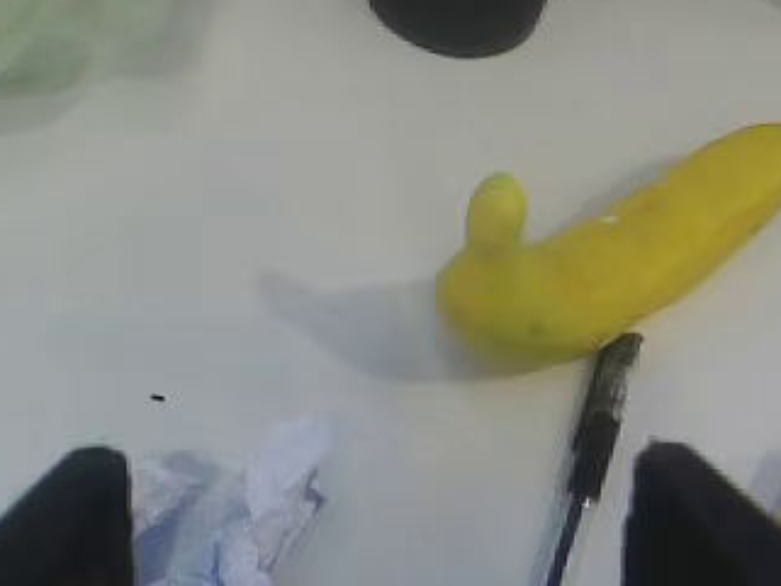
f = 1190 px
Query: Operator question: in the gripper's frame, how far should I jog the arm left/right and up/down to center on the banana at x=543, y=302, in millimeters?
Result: Right by 53mm and down by 85mm.
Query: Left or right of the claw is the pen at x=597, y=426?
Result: Right.
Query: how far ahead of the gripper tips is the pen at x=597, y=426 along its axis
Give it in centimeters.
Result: About 24.6cm.
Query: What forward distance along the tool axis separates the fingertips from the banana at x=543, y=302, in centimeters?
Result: About 23.4cm.
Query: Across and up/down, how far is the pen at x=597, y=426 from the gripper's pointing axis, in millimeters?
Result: Right by 75mm and down by 136mm.
